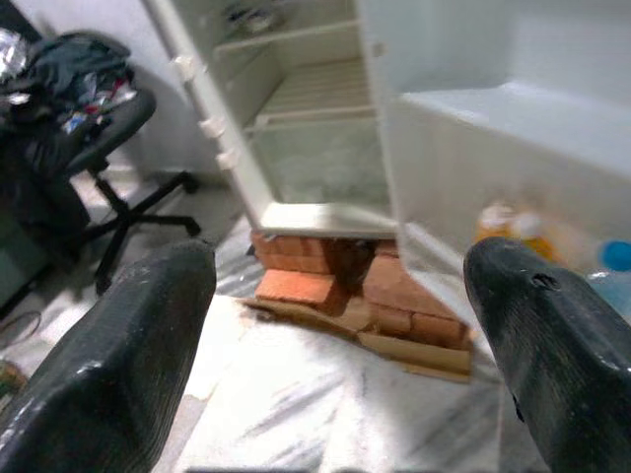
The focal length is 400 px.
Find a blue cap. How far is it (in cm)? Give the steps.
Position in the image: (615, 255)
Endpoints: (614, 240), (614, 270)
Span in the image = 270 − 240 = 30 px
Real span ≈ 2.7 cm
Depth = focal length × real span ÷ span in the image = 400 × 2.7 ÷ 30 = 36.0 cm
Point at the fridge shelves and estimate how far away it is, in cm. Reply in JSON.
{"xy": [316, 94], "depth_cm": 86.6}
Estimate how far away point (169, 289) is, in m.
0.072
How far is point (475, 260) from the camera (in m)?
0.094
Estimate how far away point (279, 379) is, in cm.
95.9
